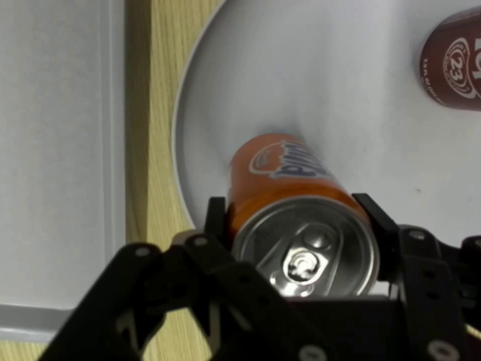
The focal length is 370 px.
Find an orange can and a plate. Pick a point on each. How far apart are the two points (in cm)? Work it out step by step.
Orange can: at (299, 228), depth ≈ 13.9 cm
Plate: at (301, 70), depth ≈ 22.8 cm
Difference across the image ≈ 8.8 cm
Depth difference = 22.8 - 13.9 = 8.9 cm
Straight-line distance = √(difference across the image² + depth difference²) = √(8.8² + 8.9²) = 12.5 cm
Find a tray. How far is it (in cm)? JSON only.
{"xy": [11, 65], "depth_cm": 23.5}
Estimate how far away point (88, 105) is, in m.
0.240
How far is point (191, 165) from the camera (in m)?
0.241
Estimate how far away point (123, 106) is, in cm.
22.4
